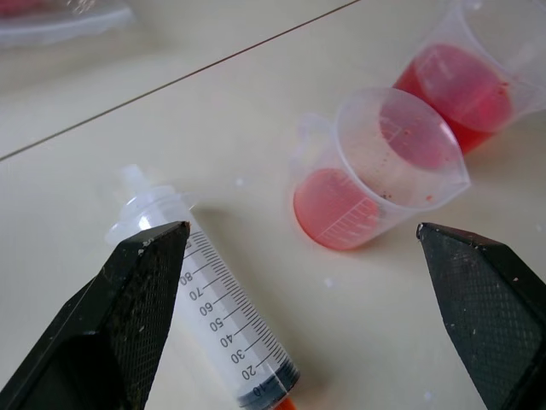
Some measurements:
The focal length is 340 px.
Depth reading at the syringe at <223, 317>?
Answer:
~6.9 in
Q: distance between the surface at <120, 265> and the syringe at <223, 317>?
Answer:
~4.6 in
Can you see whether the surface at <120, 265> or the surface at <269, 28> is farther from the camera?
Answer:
the surface at <269, 28>
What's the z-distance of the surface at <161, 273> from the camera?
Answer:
~3.2 in
